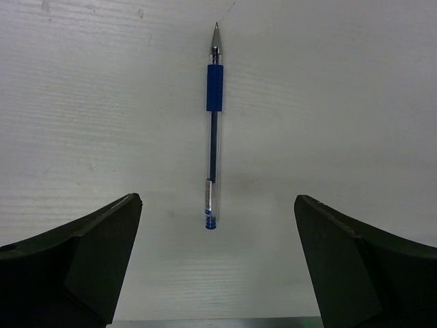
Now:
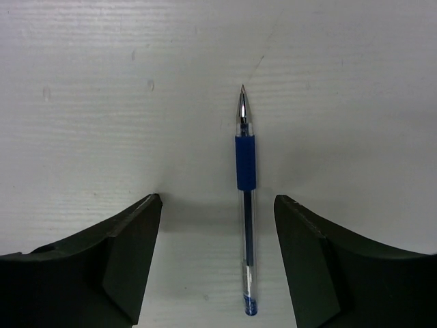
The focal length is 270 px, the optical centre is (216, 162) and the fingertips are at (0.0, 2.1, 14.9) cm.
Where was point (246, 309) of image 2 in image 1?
[207, 223]
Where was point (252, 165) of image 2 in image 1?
[220, 90]
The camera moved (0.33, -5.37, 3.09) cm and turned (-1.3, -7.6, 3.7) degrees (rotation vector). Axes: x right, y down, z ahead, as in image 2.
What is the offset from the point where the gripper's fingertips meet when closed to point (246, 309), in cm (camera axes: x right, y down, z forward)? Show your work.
In image 1: (207, 223)
Lens distortion: small
With the camera's turn undone = (207, 223) rotated by (1.3, 7.6, -3.7) degrees = (247, 216)
Disparity in y = 216 - 309 = -93 px
Pixels from centre = 216 - 162 = 54 px
Depth = (focal length · move down - pixels from centre · move ahead) / disparity = (270 · (-5.37) - 54 · 3.09) / (-93) = (-1449.9 - 166.86) / (-93) = -1616.76 / (-93) = 17.4 cm
Right of the camera = (x - centre x) · depth / focal length = (246 - 216) · 17.4 / 270 = 1.9 cm
Down from the camera = (y - centre y) · depth / focal length = (309 - 162) · 17.4 / 270 = 9.5 cm
Offset = (right, down, depth) - fingertips = (1.9, 9.5, 17.4) - (0.0, 2.1, 14.9) = (1.9, 7.4, 2.5) cm
Between the fingers? no
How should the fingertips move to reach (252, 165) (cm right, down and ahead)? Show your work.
In image 1: (220, 90)
Lens distortion: small
With the camera's turn undone = (220, 90) rotated by (1.3, 7.6, -3.7) degrees = (251, 81)
Disparity in y = 81 - 165 = -84 px
Pixels from centre = 81 - 162 = -81 px
Depth = (focal length · move down - pixels from centre · move ahead) / disparity = (270 · (-5.37) - (-81) · 3.09) / (-84) = (-1449.9 - (-250.29)) / (-84) = -1199.61 / (-84) = 14.3 cm
Right of the camera = (x - centre x) · depth / focal length = (252 - 216) · 14.3 / 270 = 1.9 cm
Down from the camera = (y - centre y) · depth / focal length = (165 - 162) · 14.3 / 270 = 0.2 cm
Offset = (right, down, depth) - fingertips = (1.9, 0.2, 14.3) - (0.0, 2.1, 14.9) = (1.9, -1.9, -0.6) cm
Between the fingers? maybe
